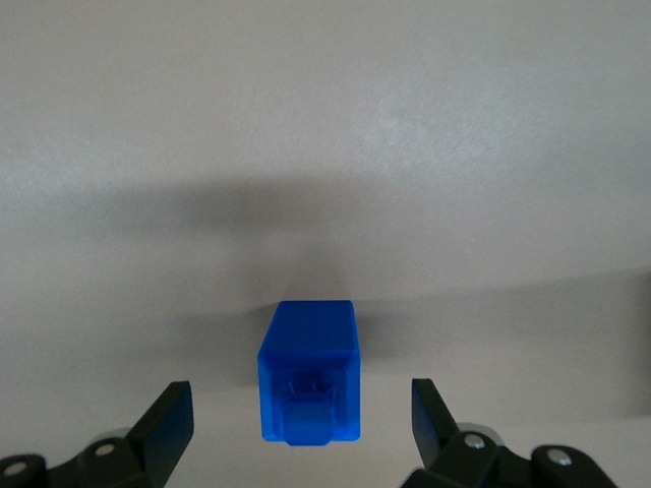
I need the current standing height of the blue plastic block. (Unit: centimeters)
8.4

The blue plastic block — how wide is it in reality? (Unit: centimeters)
4.6

